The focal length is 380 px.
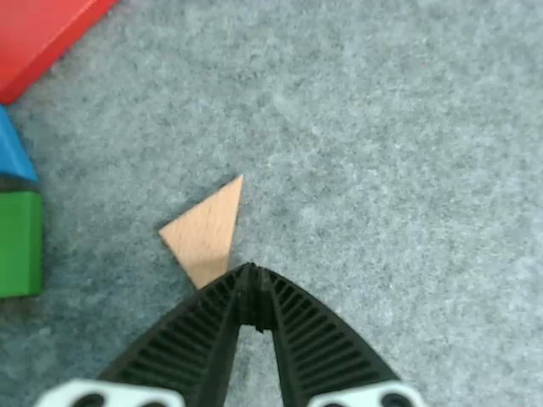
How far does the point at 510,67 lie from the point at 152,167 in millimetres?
143

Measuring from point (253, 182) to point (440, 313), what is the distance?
0.081 metres

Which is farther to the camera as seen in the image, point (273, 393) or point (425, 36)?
point (425, 36)

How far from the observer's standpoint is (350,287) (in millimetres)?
137

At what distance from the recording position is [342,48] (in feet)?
0.490

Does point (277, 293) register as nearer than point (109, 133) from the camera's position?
Yes

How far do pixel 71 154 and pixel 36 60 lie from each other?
0.115 feet

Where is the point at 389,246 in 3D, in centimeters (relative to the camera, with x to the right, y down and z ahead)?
(3.9, 1.5, 13.9)

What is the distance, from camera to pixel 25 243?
0.414 ft

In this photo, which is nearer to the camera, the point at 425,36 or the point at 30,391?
the point at 30,391

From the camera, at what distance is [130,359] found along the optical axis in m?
0.081

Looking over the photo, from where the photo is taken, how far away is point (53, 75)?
0.474ft

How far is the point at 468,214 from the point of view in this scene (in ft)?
0.464

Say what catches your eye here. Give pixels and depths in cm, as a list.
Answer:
- plain wooden triangle (206, 233): 12.9 cm

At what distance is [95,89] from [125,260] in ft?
0.215

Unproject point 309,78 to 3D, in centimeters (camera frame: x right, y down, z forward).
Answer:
(1.1, -4.8, 14.7)

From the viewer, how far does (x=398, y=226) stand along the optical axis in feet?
0.460

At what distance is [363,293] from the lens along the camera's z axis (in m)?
0.136
